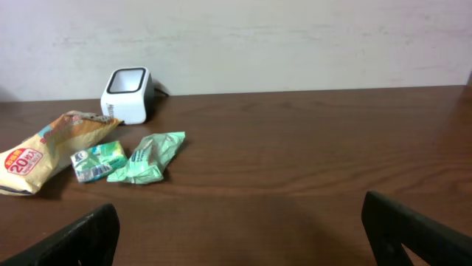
Check the distance from my fingertips to the white barcode scanner. (in centimetres) Just the number. 45.0
